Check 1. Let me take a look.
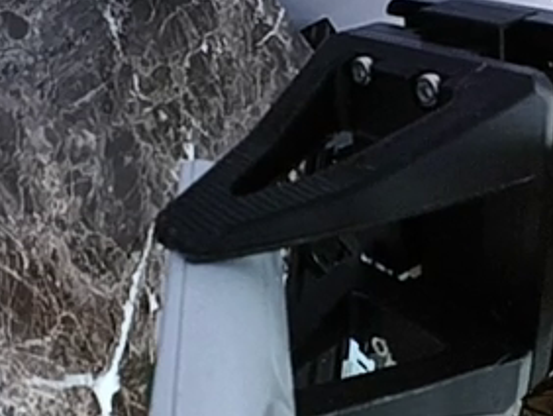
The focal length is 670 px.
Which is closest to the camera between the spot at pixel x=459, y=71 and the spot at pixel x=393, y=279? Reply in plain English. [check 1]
The spot at pixel x=459, y=71, I think.
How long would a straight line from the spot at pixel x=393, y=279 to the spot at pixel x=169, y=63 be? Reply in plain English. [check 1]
Best guess: 26.7 cm.
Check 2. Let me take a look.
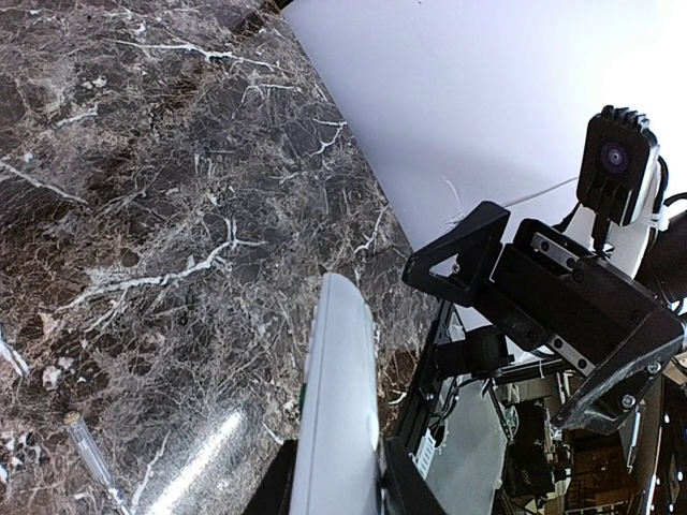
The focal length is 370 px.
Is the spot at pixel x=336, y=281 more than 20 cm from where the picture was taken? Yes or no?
No
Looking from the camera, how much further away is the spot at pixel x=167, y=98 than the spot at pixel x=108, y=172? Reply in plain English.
It's 7.1 cm deeper.
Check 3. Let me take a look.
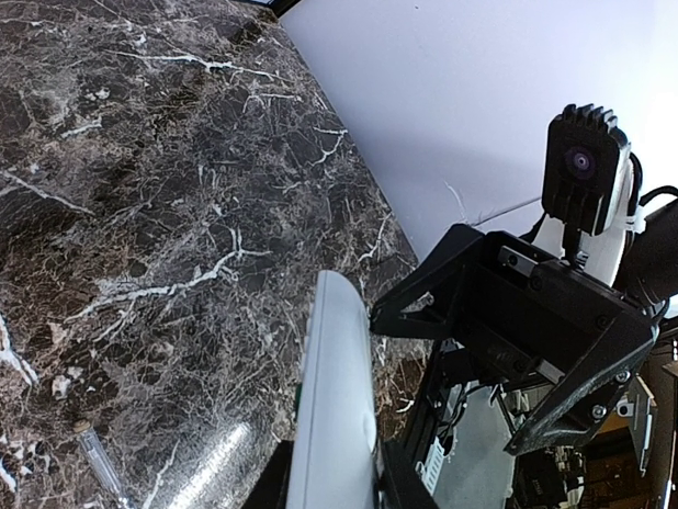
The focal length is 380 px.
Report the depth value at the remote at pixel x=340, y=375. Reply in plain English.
Depth: 9.9 cm.
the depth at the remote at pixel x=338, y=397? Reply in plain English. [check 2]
Estimated at 9.1 cm.
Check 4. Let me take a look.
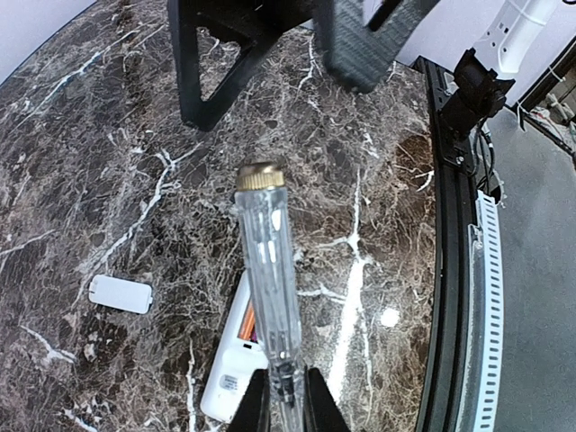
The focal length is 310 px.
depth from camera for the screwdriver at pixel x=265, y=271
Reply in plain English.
Depth: 8.1 cm.
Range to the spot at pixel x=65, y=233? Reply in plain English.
The spot at pixel x=65, y=233 sits about 26.8 cm away.
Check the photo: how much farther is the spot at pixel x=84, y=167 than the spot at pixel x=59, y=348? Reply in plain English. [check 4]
Close to 8.5 cm.
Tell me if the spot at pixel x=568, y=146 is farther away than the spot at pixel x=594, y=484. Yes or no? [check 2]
No
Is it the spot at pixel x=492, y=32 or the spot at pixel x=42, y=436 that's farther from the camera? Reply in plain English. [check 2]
The spot at pixel x=492, y=32 is the farther one.
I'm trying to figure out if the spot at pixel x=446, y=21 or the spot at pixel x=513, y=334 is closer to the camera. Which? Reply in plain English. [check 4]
Should be the spot at pixel x=513, y=334.
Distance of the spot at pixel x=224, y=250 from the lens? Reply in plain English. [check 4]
29.8 cm from the camera.
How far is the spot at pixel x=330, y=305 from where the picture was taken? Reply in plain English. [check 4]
It's roughly 29.4 cm from the lens.
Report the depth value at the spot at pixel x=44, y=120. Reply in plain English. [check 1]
30.4 cm, roughly.
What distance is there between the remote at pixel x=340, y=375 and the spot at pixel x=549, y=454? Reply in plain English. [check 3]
About 365.4 cm, straight-line.
